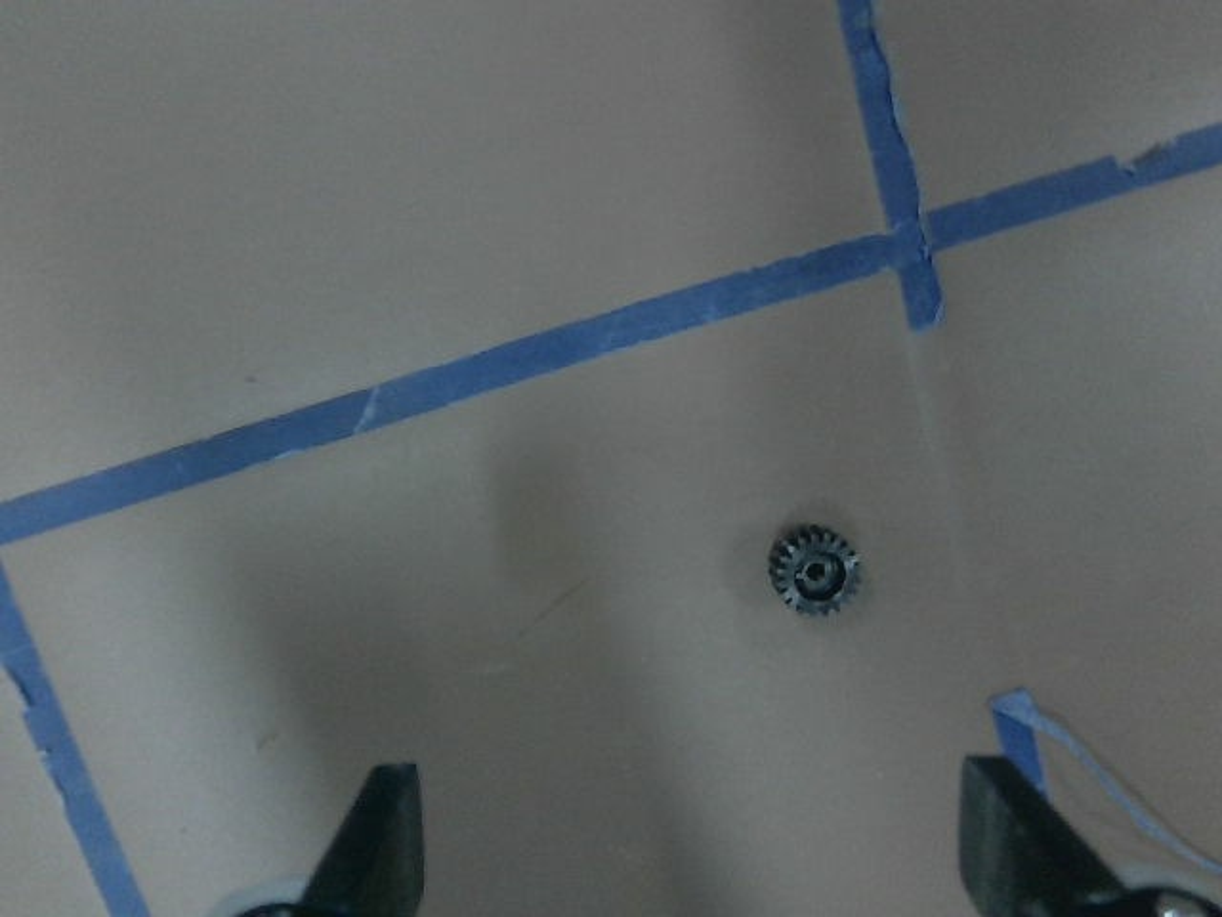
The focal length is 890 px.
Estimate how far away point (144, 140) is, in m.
0.20
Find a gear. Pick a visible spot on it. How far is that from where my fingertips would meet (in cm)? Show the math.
Where the fingertips would meet: pixel (684, 779), depth ≈ 16.0 cm
Gear: pixel (812, 562), depth ≈ 22.6 cm
Ahead = object depth - fingertip depth = 22.6 - 16.0 = 6.6 cm
Right of the fingertips ≈ 3.8 cm
Down from the fingertips ≈ -3.2 cm
Total distance = √(ahead² + right² + down²) = √(6.6² + 3.8² + (-3.2)²) = 8.3 cm
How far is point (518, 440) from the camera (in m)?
0.22
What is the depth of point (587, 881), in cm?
24.1
